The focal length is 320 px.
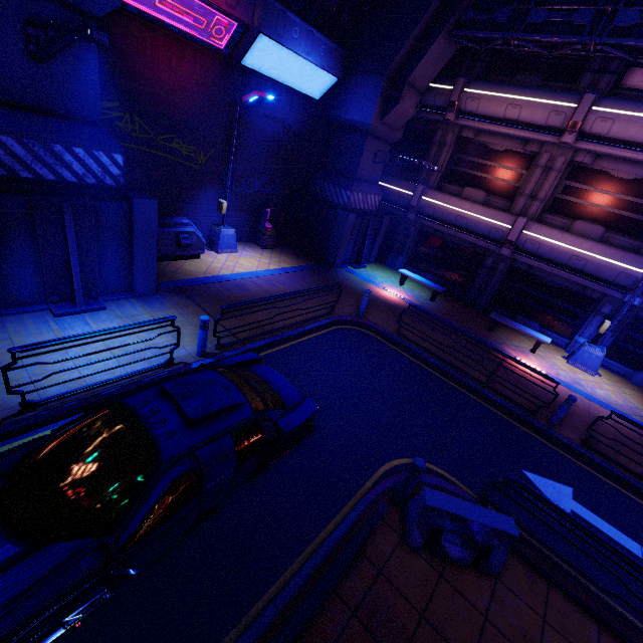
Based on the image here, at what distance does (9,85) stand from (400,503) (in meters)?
10.8

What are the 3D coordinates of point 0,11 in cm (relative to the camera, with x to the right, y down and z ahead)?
(-573, -554, 574)

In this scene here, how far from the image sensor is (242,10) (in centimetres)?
1016

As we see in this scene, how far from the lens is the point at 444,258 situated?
17750mm

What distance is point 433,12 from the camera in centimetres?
1193

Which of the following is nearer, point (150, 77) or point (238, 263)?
point (150, 77)

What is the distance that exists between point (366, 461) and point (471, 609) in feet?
8.76

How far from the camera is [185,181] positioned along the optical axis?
12.6m

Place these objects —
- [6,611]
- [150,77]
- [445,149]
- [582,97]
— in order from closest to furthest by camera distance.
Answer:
[6,611], [150,77], [582,97], [445,149]

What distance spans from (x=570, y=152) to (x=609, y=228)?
139 inches

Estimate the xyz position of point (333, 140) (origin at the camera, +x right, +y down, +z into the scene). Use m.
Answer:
(0.57, -8.91, 15.79)

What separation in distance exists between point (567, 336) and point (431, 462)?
12.2m

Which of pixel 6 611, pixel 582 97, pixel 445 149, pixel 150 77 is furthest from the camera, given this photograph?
pixel 445 149

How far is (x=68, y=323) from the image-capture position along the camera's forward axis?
299 inches

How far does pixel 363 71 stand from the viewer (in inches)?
541

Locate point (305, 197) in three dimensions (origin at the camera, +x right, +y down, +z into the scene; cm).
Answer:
(-82, -653, 1692)

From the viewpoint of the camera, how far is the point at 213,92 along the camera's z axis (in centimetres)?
1175

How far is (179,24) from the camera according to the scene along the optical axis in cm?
985

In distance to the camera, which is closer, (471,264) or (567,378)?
(567,378)

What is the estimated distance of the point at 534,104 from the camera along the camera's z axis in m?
13.0

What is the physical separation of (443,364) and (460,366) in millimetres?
687

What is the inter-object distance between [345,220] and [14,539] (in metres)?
14.5

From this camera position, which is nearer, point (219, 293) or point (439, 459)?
point (439, 459)
